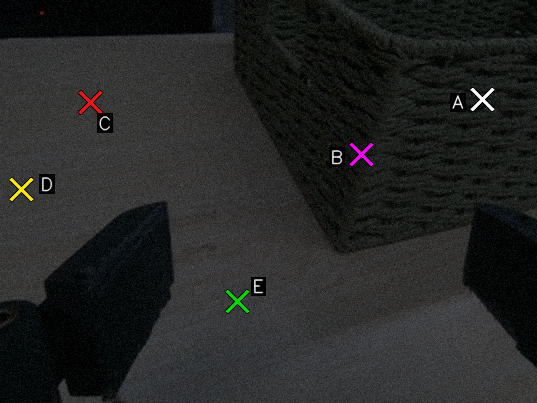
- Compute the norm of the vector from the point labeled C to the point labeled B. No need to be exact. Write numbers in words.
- two hundred fifty-one millimetres
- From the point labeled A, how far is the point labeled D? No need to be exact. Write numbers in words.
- two hundred seventy-eight millimetres
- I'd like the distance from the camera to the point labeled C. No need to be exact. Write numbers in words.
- three hundred twenty-seven millimetres
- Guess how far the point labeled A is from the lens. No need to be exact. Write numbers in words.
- one hundred eighty-one millimetres
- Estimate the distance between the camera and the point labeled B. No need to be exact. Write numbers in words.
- one hundred eighty-seven millimetres
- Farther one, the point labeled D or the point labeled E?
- the point labeled D
